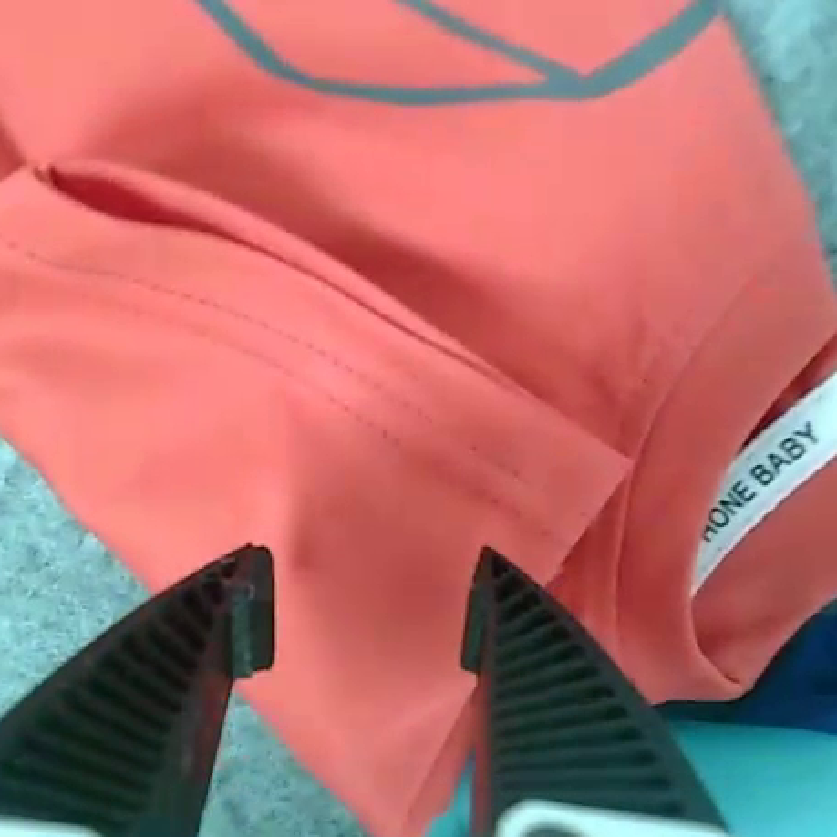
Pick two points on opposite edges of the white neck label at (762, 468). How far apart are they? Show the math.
Actual size ≈ 1.2 cm
Opposite edges: (745, 449), (788, 495)
Apparent size = √((788 - 745)² + (495 - 449)²) = 63 px
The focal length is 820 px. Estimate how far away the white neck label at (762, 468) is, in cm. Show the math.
Depth = focal length × actual size / apparent size = 820 × 1.2 / 63 = 15.6 cm
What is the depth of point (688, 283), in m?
0.148
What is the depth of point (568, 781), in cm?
8.4
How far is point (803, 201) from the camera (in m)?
0.143
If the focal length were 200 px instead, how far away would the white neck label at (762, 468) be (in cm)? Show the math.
Depth = focal length × actual size / apparent size = 200 × 1.2 / 63 = 3.8 cm
